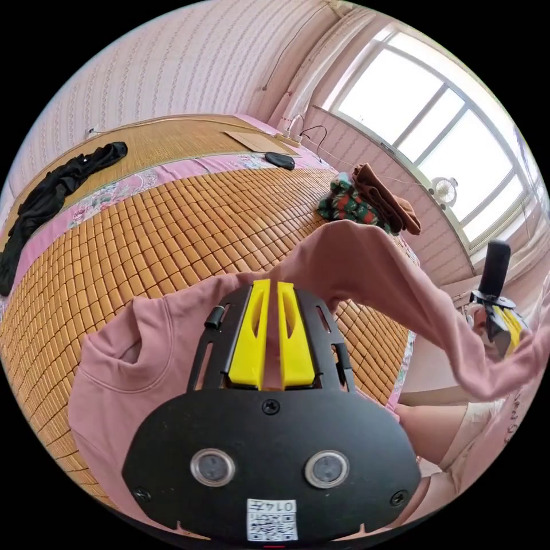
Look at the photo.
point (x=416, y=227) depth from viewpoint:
40 centimetres
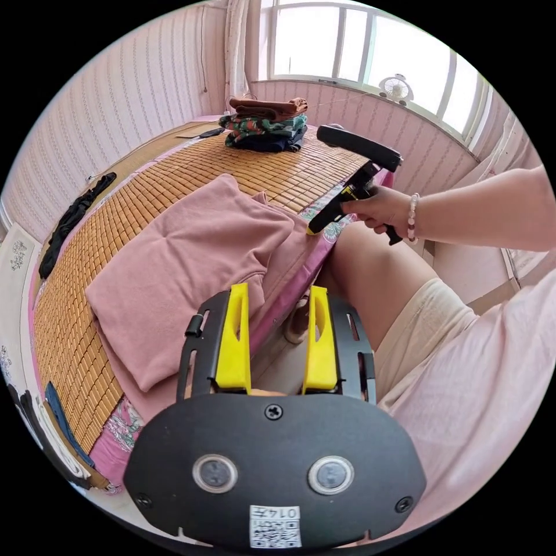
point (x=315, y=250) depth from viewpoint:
35 centimetres
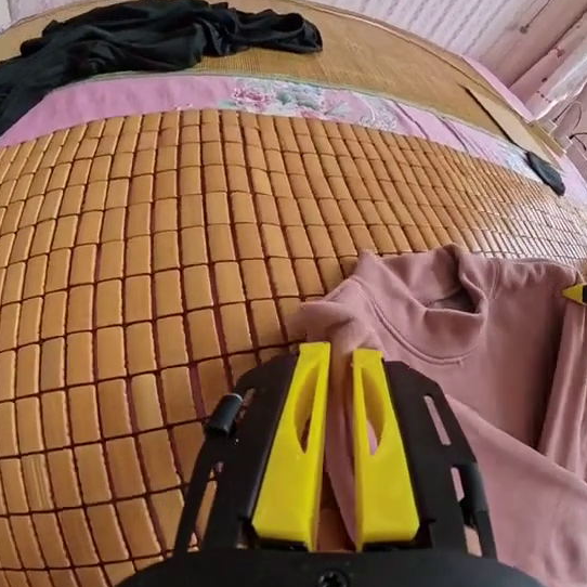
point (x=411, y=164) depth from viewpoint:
42 centimetres
